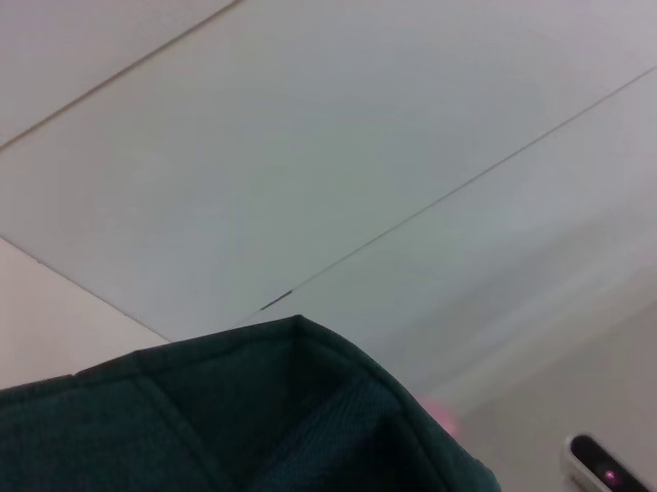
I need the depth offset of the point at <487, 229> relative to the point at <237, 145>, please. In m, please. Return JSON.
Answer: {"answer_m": 0.325}
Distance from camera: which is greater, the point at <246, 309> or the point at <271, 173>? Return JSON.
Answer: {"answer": "point at <246, 309>"}
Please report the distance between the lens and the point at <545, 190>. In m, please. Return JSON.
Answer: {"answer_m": 0.820}
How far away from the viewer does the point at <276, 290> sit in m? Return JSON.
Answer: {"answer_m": 0.719}
